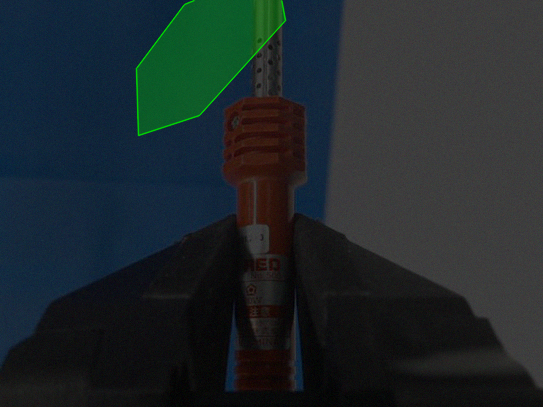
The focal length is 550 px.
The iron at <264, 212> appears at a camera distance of 15 centimeters.
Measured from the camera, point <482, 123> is 25 centimeters away.
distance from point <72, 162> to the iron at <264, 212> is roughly 17 centimeters
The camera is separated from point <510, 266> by 24 centimeters.
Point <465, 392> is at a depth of 6 centimeters.
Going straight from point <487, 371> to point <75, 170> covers 25 centimeters.
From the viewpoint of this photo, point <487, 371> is 7 centimeters away.
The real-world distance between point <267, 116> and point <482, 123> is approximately 15 centimeters.
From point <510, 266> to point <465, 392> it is 20 centimeters.
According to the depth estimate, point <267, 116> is 15 centimeters from the camera.
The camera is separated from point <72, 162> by 28 centimeters.
